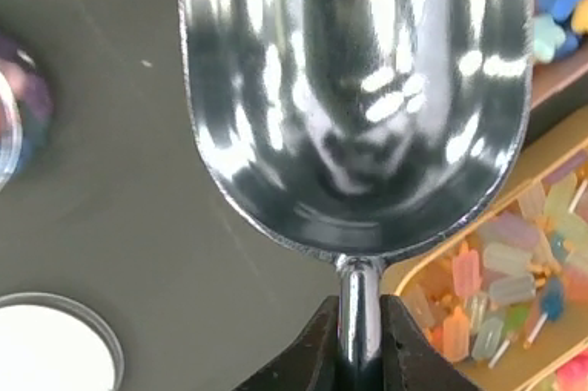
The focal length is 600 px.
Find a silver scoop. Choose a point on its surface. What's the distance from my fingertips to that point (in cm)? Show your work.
Where the fingertips would meet: at (364, 309), depth: about 14.9 cm
Silver scoop: at (356, 83), depth: about 10.4 cm
Ahead = object depth - fingertip depth = 10.4 - 14.9 = -4.5 cm
Right of the fingertips: about 0.0 cm
Down from the fingertips: about -4.5 cm
Distance = sqrt(ahead^2 + right^2 + down^2) = sqrt((-4.5)^2 + 0.0^2 + (-4.5)^2) = 6.4 cm
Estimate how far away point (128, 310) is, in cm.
32.7
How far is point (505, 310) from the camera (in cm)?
35.0
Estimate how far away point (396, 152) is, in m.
0.107
